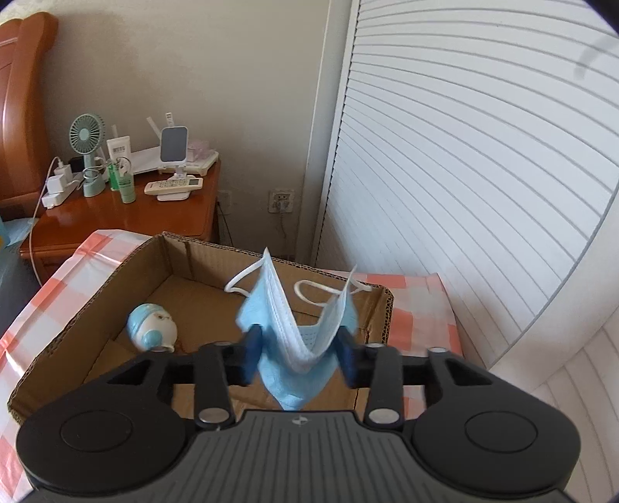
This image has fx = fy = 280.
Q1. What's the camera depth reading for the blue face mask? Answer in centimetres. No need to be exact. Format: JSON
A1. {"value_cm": 12}

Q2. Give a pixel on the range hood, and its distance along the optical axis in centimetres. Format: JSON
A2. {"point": null, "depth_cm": null}

